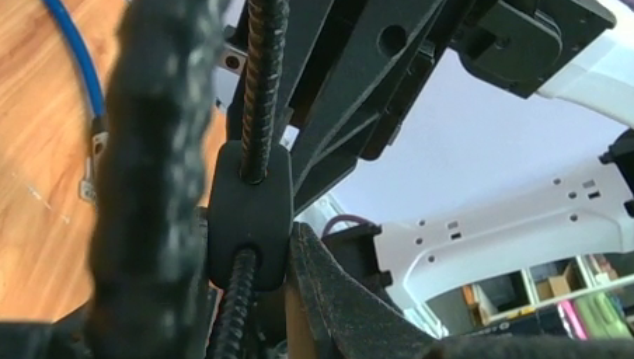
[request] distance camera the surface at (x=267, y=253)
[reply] The surface at (x=267, y=253) sits 13 centimetres from the camera.
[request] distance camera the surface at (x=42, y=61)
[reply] The surface at (x=42, y=61) sits 48 centimetres from the camera.
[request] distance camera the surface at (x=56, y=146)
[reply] The surface at (x=56, y=146) sits 45 centimetres from the camera.
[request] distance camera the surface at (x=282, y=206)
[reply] The surface at (x=282, y=206) sits 14 centimetres from the camera.
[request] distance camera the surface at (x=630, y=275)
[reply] The surface at (x=630, y=275) sits 449 centimetres from the camera.
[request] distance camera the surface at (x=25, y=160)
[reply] The surface at (x=25, y=160) sits 42 centimetres from the camera.
